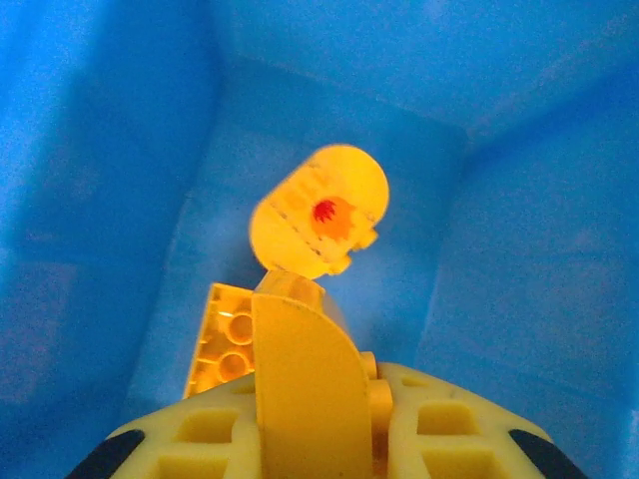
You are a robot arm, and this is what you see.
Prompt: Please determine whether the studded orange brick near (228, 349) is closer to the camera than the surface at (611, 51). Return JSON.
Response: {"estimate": false}

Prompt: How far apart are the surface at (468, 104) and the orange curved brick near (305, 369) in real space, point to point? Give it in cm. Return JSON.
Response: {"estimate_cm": 15.8}

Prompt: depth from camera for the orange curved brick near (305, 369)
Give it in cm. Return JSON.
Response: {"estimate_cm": 6.4}

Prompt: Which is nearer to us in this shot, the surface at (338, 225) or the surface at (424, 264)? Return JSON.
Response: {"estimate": "surface at (338, 225)"}

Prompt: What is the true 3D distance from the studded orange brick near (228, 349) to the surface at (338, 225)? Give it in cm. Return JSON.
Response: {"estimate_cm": 6.7}

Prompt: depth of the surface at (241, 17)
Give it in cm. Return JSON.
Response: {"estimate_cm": 16.4}

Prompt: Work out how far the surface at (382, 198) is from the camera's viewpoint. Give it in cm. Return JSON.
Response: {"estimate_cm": 15.9}

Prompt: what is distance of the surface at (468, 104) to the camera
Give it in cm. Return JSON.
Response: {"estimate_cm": 17.8}

